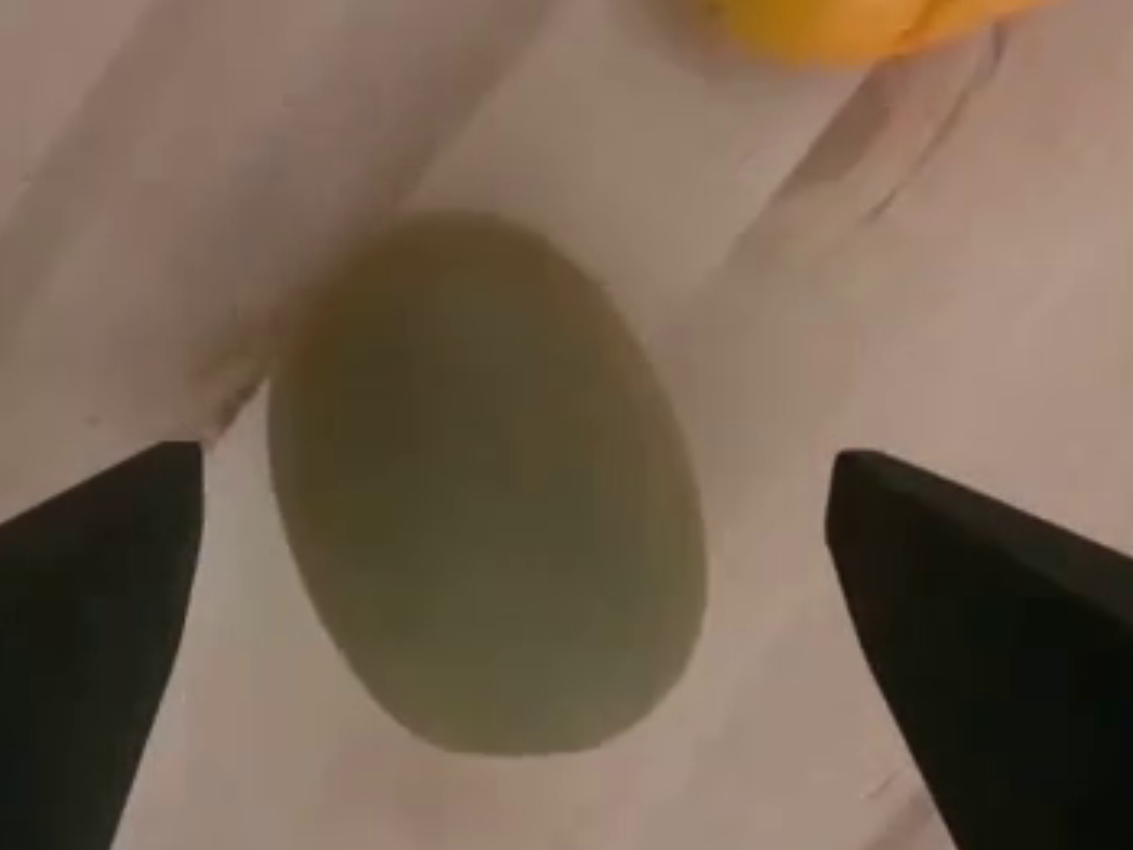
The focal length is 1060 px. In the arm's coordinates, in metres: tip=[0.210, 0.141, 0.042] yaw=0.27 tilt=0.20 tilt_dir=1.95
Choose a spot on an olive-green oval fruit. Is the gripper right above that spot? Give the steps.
Olive-green oval fruit: at (485, 485)
Where the gripper would land: (527, 439)
Offset right in the image ≈ -0.004 m
Offset up in the image ≈ -0.005 m
Image right, in the arm's axes = (cos(yaw), sin(yaw)) = (cos(0.27), sin(0.27)) = (0.964, 0.267)
Image up, in the arm's axes = (-sin(yaw), cos(yaw)) = (-0.267, 0.964)
Move = offset right · image right + offset up · image up = -0.004 · (0.964, 0.267) + (-0.005) · (-0.267, 0.964) = (-0.003, -0.006) m
Goal = tip + move = (0.210, 0.141) + (-0.003, -0.006) = (0.207, 0.135) m
Distance to move = √((-0.003)² + (-0.006)²) = 0.007 m
Lined up (within 0.02 m)? 0.007 < 0.02, so yes
